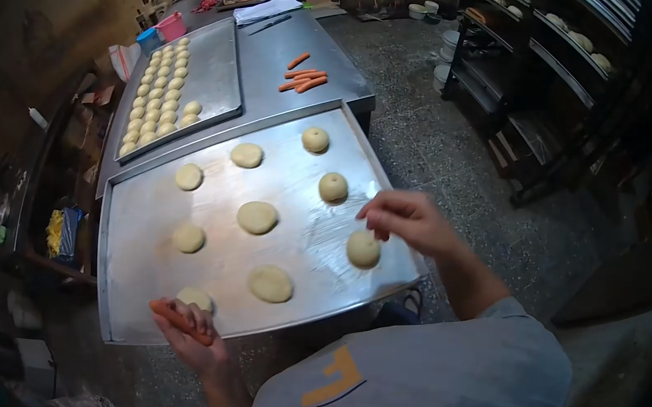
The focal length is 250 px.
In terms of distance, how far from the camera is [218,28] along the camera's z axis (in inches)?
34.20

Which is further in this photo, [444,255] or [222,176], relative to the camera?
[222,176]

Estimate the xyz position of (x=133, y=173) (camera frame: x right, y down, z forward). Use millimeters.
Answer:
(-532, -78, 549)

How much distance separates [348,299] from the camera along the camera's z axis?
0.409 metres

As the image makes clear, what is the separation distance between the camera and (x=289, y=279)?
1.392ft

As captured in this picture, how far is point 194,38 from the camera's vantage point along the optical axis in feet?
2.829

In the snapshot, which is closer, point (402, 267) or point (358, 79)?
point (402, 267)

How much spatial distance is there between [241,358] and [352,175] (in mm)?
1252

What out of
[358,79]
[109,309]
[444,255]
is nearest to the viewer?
[444,255]

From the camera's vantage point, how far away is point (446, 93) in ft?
5.614

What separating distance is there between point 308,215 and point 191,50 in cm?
92.9

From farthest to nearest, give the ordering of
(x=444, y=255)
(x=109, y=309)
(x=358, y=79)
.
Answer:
(x=358, y=79), (x=109, y=309), (x=444, y=255)

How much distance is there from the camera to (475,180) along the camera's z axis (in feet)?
4.798

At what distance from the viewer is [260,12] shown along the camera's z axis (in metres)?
0.878

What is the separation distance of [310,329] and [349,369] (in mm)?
1062

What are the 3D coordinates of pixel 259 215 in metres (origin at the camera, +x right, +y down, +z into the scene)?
(-0.126, 0.024, 0.471)

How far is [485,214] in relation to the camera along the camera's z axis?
4.492 ft

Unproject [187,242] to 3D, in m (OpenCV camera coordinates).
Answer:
(-0.276, 0.081, 0.450)

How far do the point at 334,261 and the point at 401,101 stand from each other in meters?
1.732

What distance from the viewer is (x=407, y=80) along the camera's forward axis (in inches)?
74.57

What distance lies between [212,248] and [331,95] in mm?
470

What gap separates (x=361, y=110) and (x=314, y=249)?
351 millimetres

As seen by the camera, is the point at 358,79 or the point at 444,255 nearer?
the point at 444,255
